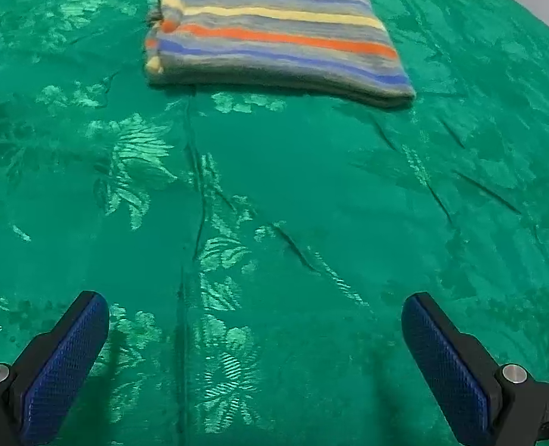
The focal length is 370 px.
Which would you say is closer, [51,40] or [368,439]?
[368,439]

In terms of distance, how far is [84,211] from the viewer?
6.35 inches

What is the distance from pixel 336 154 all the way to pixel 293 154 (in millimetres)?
26

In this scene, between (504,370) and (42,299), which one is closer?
(504,370)

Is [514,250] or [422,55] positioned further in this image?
[422,55]

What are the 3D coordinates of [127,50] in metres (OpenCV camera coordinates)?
(-0.107, -0.126, 0.232)

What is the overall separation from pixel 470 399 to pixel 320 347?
8.3cm

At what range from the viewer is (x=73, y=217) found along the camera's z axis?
15.9 cm

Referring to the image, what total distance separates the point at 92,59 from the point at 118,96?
0.053m

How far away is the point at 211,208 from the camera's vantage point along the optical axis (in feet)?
0.572

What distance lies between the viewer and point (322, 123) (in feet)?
0.719

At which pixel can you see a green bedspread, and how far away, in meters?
[31, 130], 0.180 meters

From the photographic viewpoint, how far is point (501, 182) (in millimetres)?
225

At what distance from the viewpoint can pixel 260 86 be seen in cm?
22.8

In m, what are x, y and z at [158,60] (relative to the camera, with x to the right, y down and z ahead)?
(-0.073, -0.103, 0.209)

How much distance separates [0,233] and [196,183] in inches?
4.15

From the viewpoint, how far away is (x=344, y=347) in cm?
15.0

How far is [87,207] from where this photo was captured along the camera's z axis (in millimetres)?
162
